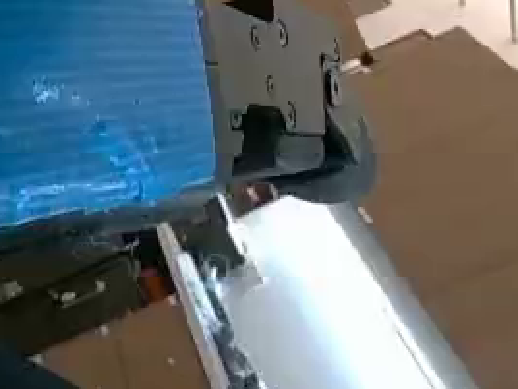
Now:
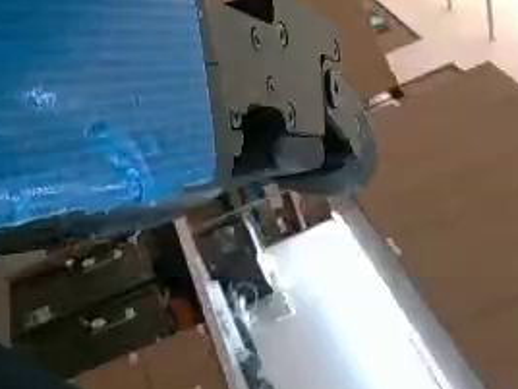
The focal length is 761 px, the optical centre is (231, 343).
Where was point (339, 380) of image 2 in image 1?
[312, 349]
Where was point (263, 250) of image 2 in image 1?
[235, 220]
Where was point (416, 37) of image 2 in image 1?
[386, 2]
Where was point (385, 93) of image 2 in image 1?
[355, 60]
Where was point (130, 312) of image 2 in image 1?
[100, 285]
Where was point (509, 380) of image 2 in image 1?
[480, 346]
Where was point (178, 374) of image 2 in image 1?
[150, 346]
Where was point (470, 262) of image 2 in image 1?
[441, 229]
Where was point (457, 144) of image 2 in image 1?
[427, 110]
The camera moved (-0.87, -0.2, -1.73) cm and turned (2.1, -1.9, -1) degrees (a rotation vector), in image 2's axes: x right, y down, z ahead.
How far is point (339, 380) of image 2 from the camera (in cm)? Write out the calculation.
In image 1: (312, 349)
Lens distortion: small
With the camera's turn undone = (312, 349) rotated by (-2.1, 1.9, 1) degrees = (337, 379)
Shift in x = 337 - 339 = -2 px, too small to triangulate
Depth: about 291.0 cm
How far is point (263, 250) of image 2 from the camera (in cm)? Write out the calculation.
In image 1: (235, 220)
Lens distortion: small
With the camera's turn undone = (235, 220) rotated by (-2.1, 1.9, 1) degrees = (262, 249)
Shift in x = 262 - 263 = -1 px, too small to triangulate
Depth: about 365.4 cm
